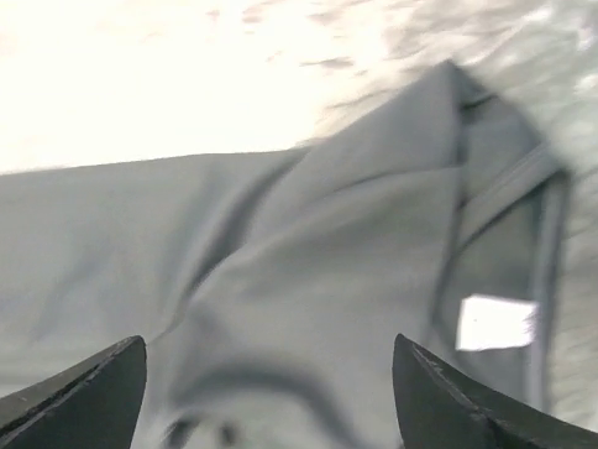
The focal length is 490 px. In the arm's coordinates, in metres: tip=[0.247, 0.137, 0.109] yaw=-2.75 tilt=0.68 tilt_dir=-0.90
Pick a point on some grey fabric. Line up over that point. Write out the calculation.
Grey fabric: at (269, 273)
Where the gripper would land: (320, 282)
Error right in the picture ≈ -0.027 m
Error up in the picture ≈ 0.003 m
Picture right, in the arm's axes = (cos(yaw), sin(yaw)) = (cos(-2.75), sin(-2.75)) = (-0.924, -0.382)
Picture up, in the arm's axes = (-sin(yaw), cos(yaw)) = (0.382, -0.924)
Move = error right * picture right + error up * picture up = -0.027 * (-0.924, -0.382) + 0.003 * (0.382, -0.924) = (0.026, 0.008) m
Goal = tip + move = (0.247, 0.137) + (0.026, 0.008) = (0.273, 0.145) m
Distance to move = sqrt(0.026^2 + 0.008^2) = 0.027 m
Lined up to begin with (within 0.02 m)? 0.027 >= 0.02, so no
